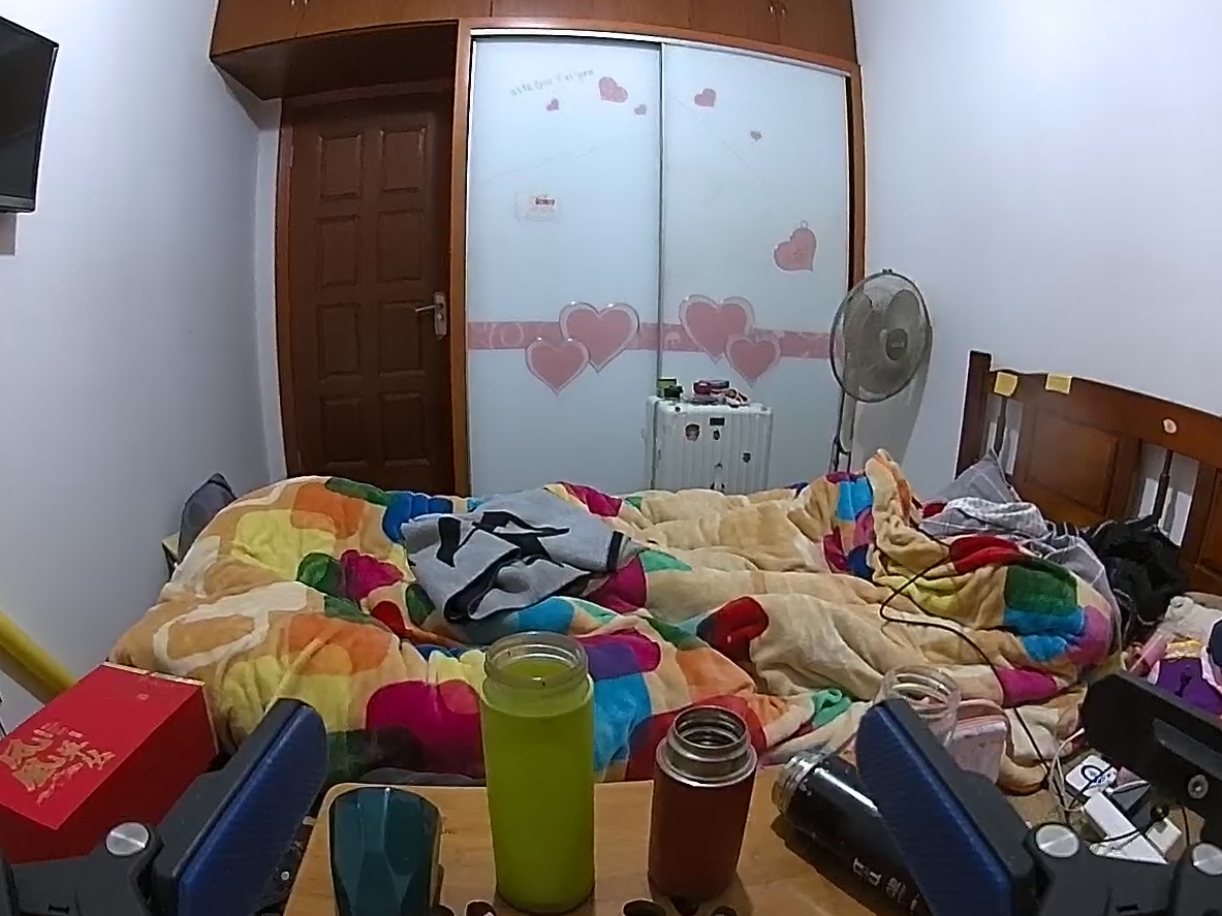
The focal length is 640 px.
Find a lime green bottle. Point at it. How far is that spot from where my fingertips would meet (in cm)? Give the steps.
Where the fingertips would meet: at (592, 689), depth: about 13.1 cm
Lime green bottle: at (537, 688), depth: about 30.9 cm
Ahead = object depth - fingertip depth = 30.9 - 13.1 = 17.8 cm
Right of the fingertips: about -2.7 cm
Down from the fingertips: about 4.7 cm
Total distance = sqrt(ahead^2 + right^2 + down^2) = sqrt(17.8^2 + (-2.7)^2 + 4.7^2) = 18.6 cm
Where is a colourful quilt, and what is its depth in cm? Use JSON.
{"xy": [778, 604], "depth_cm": 80.0}
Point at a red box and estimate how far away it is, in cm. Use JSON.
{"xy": [106, 753], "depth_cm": 41.7}
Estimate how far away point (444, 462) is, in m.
2.891
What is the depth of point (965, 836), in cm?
7.4
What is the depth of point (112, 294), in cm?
136.8
